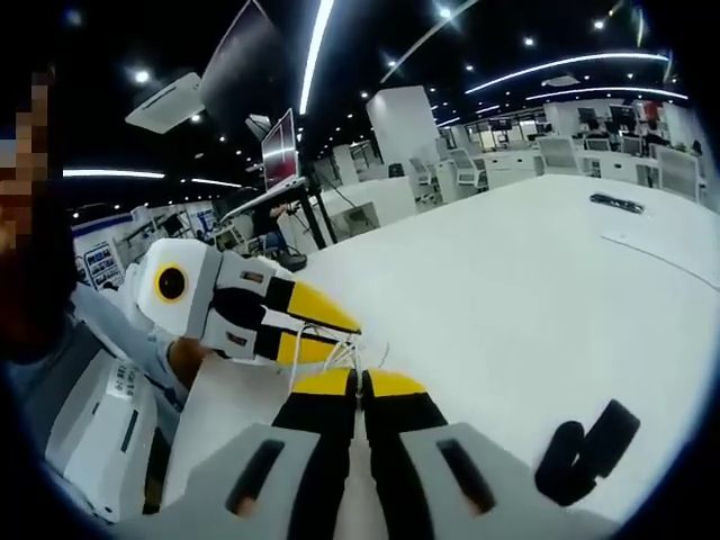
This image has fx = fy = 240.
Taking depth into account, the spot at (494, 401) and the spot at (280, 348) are 0.15m apart.
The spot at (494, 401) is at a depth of 0.12m.
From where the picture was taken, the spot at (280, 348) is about 0.14m away.
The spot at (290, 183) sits 0.66m from the camera.
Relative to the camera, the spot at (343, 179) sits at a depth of 5.34m.
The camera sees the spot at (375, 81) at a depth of 3.61m.
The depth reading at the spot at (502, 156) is 2.12m.
